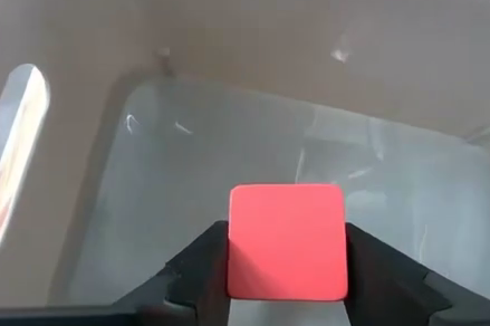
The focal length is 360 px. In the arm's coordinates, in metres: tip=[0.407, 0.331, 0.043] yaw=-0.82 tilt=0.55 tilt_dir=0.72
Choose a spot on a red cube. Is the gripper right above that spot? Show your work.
Red cube: pixel (286, 242)
Spot straight below the gripper: (294, 241)
Offset right in the picture ~ -0.004 m
Offset up in the picture ~ -0.001 m
Picture right, in the arm's axes = (cos(yaw), sin(yaw)) = (cos(-0.82), sin(-0.82)) = (0.682, -0.731)
Picture up, in the arm's axes = (-sin(yaw), cos(yaw)) = (0.731, 0.682)
Move = offset right * picture right + offset up * picture up = -0.004 * (0.682, -0.731) + (-0.001) * (0.731, 0.682) = (-0.003, 0.002) m
Goal = tip + move = (0.407, 0.331) + (-0.003, 0.002) = (0.404, 0.333) m
Distance to move = sqrt((-0.003)**2 + 0.002**2) = 0.004 m
Lined up (within 0.02 m)? 0.004 < 0.02, so yes
